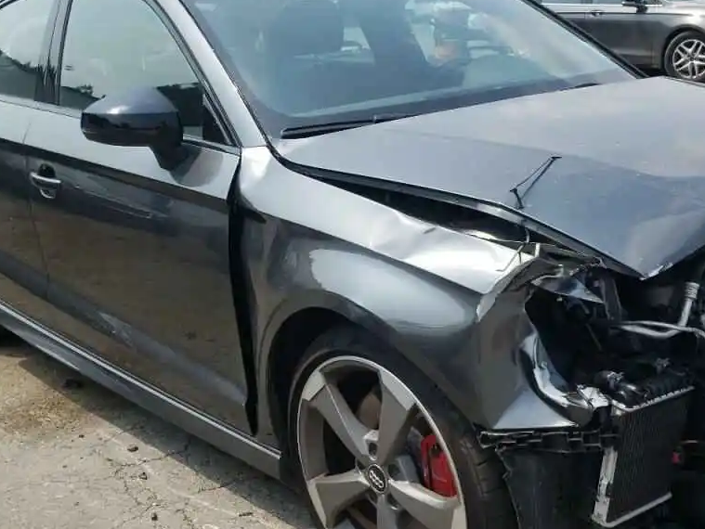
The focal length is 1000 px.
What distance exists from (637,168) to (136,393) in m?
1.99

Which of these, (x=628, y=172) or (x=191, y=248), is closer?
(x=628, y=172)

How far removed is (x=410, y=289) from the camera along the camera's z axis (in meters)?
2.34

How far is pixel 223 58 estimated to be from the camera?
3.08 m

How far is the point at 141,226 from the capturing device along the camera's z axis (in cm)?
324

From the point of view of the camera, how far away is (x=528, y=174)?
2.39m

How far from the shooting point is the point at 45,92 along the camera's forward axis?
3959 mm

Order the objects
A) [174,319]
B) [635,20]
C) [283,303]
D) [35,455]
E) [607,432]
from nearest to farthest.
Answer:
[607,432]
[283,303]
[174,319]
[35,455]
[635,20]

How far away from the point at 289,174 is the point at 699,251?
3.66 ft

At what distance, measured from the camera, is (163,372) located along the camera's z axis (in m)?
3.37

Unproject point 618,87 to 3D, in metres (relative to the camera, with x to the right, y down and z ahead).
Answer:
(0.91, -0.61, 3.40)

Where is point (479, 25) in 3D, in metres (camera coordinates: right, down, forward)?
(0.47, -0.88, 3.66)

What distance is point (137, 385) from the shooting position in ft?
11.7

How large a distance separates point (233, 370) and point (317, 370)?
43 cm

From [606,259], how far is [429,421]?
0.58 metres

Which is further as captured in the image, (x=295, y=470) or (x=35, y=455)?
(x=35, y=455)

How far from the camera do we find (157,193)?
3.14 metres

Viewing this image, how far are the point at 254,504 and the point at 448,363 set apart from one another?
4.47ft

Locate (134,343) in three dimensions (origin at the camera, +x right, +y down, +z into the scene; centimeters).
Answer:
(-74, 27, 350)

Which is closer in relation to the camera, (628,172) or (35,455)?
(628,172)

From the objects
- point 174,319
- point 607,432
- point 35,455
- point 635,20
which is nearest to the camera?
point 607,432

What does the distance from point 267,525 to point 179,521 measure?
0.30m

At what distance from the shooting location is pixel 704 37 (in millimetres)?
11861
